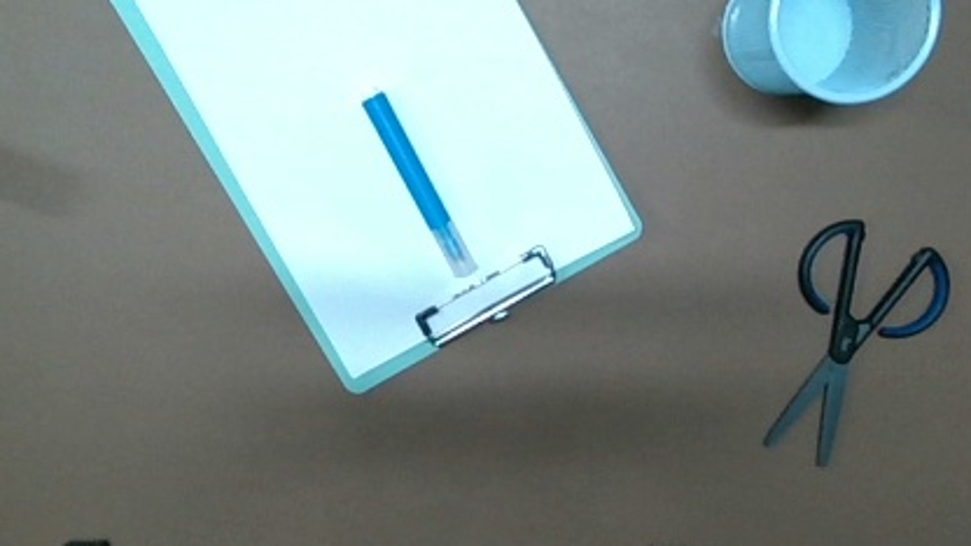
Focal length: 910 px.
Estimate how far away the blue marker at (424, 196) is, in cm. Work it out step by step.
True span ≈ 12.9 cm
Endpoints: (371, 96), (467, 275)
Span in the image = √((467 - 371)² + (275 - 96)²) = 203 px
Distance = focal length × true span / span in the image = 910 × 12.9 / 203 = 57.8 cm
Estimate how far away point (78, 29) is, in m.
0.576
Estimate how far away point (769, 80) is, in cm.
53.2
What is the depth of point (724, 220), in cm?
58.0
